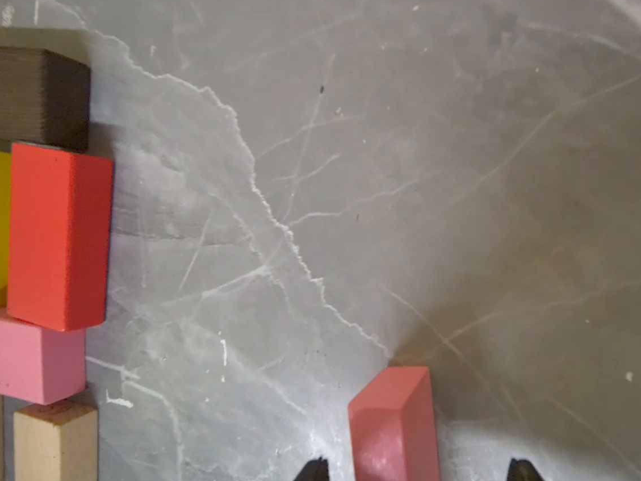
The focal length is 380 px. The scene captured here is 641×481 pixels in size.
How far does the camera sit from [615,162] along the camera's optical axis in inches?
3.49

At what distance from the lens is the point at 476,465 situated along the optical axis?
10.7cm

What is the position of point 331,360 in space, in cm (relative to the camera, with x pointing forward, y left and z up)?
(12.9, -0.5, -3.8)

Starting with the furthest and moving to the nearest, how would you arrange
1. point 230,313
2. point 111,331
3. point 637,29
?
point 111,331
point 230,313
point 637,29

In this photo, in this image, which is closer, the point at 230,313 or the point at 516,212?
the point at 516,212

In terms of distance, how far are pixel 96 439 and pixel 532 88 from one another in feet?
0.667

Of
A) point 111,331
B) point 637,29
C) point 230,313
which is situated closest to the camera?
point 637,29

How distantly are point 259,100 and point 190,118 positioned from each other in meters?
0.028

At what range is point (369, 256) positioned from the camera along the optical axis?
0.122 m

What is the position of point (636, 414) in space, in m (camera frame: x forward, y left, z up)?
(0.086, -0.086, -0.045)

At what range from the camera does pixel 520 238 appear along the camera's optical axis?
10.0 centimetres

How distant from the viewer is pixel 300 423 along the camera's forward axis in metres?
0.135

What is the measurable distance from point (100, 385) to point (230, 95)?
0.121 meters

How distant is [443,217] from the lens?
0.363 ft

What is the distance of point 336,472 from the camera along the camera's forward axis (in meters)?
0.129

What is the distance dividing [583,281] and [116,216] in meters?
0.167

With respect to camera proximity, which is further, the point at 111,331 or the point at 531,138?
the point at 111,331

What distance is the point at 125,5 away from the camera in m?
0.163

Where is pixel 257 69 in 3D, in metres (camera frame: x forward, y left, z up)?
(0.139, 0.019, 0.053)

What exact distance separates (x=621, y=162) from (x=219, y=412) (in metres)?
0.153

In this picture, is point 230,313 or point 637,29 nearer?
point 637,29

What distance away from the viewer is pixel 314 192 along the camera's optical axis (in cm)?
13.0

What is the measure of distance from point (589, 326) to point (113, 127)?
17.7 centimetres
